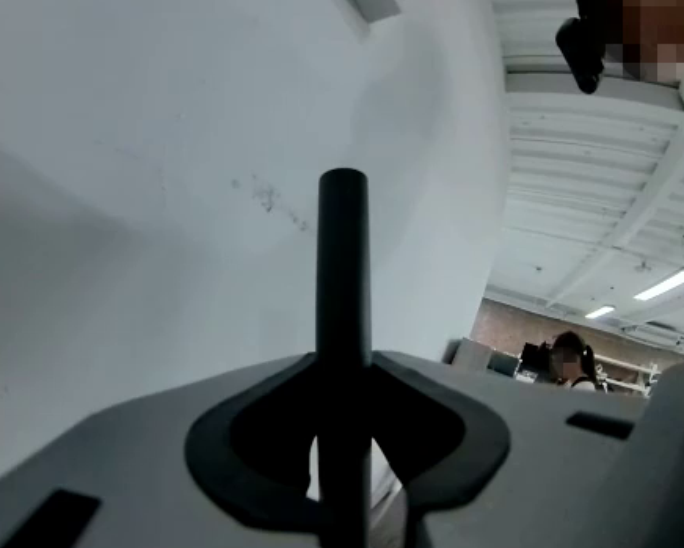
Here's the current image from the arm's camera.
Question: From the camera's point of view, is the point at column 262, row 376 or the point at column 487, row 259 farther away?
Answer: the point at column 487, row 259

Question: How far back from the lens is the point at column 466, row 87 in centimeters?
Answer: about 44.8 cm

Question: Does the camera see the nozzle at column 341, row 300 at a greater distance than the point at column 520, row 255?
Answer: no

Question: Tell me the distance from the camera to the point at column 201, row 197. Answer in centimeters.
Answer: about 13.2 cm

